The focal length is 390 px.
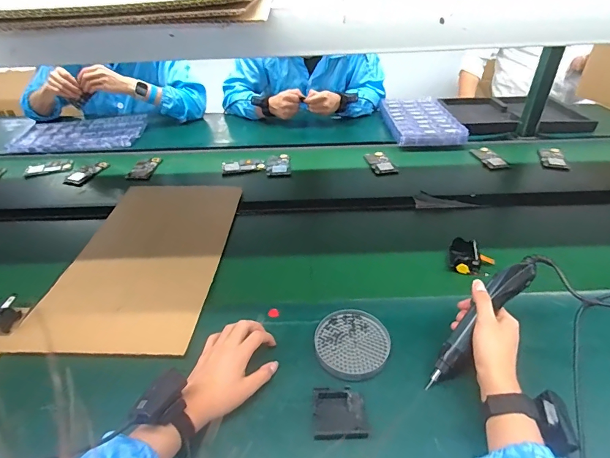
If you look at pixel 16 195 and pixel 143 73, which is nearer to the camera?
pixel 16 195

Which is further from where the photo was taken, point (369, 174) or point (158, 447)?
point (369, 174)

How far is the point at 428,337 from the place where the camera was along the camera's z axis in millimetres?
621

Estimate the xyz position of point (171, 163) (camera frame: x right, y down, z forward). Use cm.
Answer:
(-39.8, -19.4, 114.6)

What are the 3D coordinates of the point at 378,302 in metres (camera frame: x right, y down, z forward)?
(0.131, 0.131, 0.689)

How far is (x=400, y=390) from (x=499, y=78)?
1.722 meters

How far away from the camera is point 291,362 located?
584 mm

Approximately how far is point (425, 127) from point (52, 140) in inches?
46.70

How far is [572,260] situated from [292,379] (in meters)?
0.579

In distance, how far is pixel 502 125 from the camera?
1.211 metres

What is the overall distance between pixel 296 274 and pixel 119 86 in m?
0.885

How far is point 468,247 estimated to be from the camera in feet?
2.494

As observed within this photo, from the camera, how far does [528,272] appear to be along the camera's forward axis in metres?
0.544

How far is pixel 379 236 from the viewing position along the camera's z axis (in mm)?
927

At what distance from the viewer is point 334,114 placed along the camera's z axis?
4.512ft

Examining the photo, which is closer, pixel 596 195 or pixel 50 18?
pixel 50 18

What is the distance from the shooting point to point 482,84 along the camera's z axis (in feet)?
6.241

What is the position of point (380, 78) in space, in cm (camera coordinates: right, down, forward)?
(27.4, -54.9, 140.8)

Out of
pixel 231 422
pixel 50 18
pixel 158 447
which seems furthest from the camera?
pixel 231 422

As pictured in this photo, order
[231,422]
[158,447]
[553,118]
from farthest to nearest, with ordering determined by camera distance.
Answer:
[553,118] → [231,422] → [158,447]

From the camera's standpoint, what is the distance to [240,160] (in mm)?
1129

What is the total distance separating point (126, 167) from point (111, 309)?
59.5 cm

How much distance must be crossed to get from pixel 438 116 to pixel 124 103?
3.764 ft
